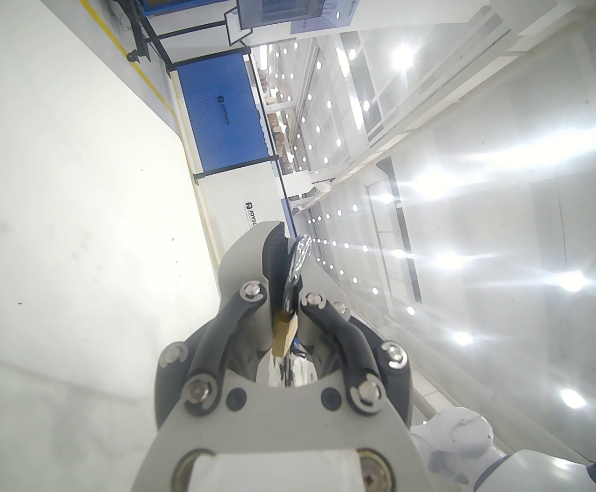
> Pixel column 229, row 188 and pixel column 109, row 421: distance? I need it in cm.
311.0cm
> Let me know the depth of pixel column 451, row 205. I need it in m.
3.820m
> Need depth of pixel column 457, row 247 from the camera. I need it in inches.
152.8in
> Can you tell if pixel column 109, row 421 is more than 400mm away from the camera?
nope
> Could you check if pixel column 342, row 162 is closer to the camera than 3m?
nope
